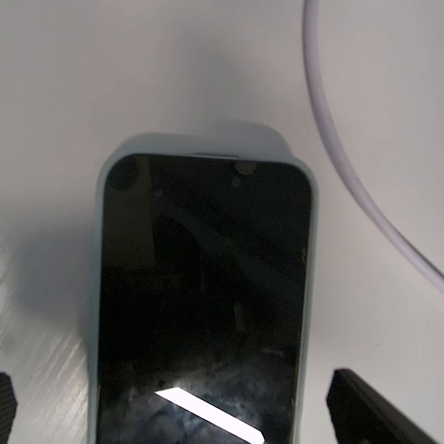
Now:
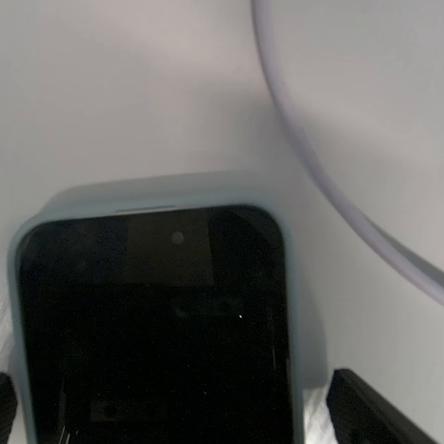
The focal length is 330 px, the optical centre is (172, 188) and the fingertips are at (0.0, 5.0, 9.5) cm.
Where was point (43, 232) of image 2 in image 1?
[132, 162]
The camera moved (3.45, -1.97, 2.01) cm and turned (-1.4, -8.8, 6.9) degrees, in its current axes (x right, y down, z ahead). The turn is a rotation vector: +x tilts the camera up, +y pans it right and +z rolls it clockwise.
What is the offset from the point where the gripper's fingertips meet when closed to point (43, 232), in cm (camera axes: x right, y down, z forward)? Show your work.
Same point in image 1: (132, 162)
Lens distortion: small
Without the rotation = (132, 162) rotated by (1.4, 8.8, -6.9) degrees = (179, 156)
Disparity in x = 179 - 43 = 136 px
Pixels from centre = 179 - 172 = 7 px
Depth = (focal length · move right - pixels from centre · move ahead) / disparity = (330 · 3.45 - 7 · 2.01) / 136 = (1138.5 - 14.07) / 136 = 1124.43 / 136 = 8.3 cm
Right of the camera = (x - centre x) · depth / focal length = (43 - 172) · 8.3 / 330 = -3.2 cm
Down from the camera = (y - centre y) · depth / focal length = (232 - 188) · 8.3 / 330 = 1.1 cm
From the fingertips = (right, down, depth) - fingertips = (-3.2, 1.1, 8.3) - (0.0, 5.0, 9.5) = (-3.2, -3.9, -1.2) cm
Between the fingers? no
